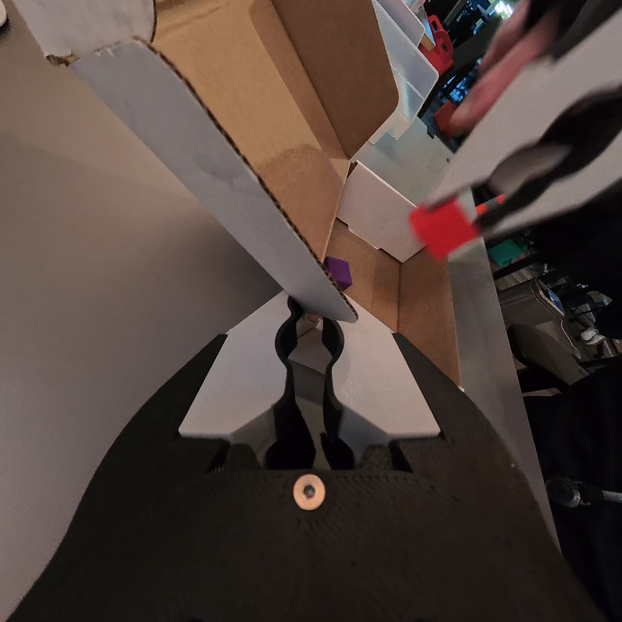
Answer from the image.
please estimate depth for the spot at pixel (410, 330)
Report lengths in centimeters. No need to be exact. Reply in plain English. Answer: The camera is separated from the spot at pixel (410, 330) by 22 cm.
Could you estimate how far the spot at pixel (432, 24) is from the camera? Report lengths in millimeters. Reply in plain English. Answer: The spot at pixel (432, 24) lies at roughly 1827 mm from the camera.
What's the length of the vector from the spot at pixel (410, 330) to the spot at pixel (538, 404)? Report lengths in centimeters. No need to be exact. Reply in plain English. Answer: A straight line from the spot at pixel (410, 330) to the spot at pixel (538, 404) would be 30 cm long.
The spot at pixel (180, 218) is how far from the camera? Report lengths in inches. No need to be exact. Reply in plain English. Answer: The distance from the camera to the spot at pixel (180, 218) is 6 in.
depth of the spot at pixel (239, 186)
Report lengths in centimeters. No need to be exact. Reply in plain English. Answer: The estimated depth of the spot at pixel (239, 186) from the camera is 6 cm.
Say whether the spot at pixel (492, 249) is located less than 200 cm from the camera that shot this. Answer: no
